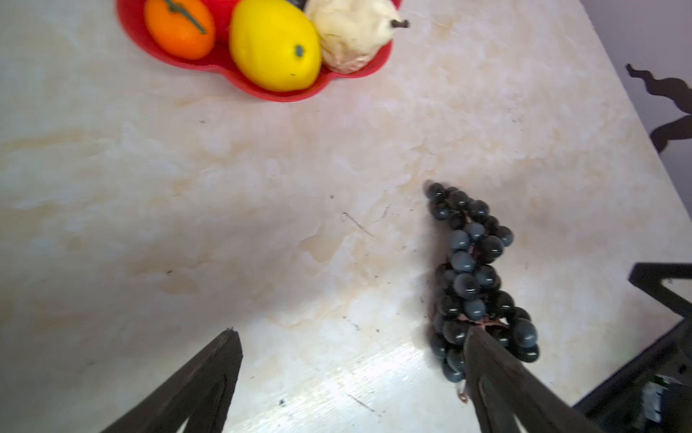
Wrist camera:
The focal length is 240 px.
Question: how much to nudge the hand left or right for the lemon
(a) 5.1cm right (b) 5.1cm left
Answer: b

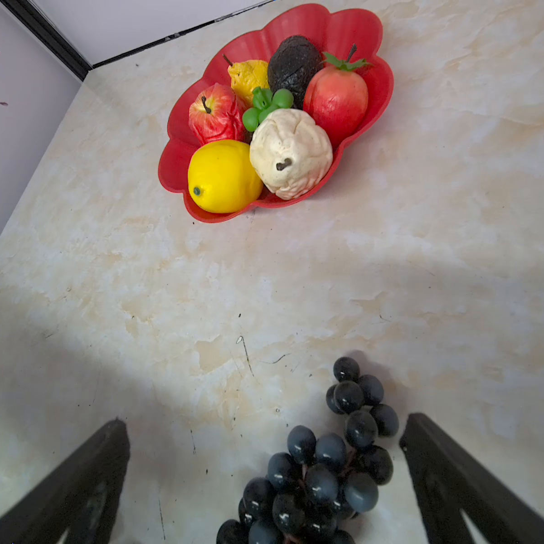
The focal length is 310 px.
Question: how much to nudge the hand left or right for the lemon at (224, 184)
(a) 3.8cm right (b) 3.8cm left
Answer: b

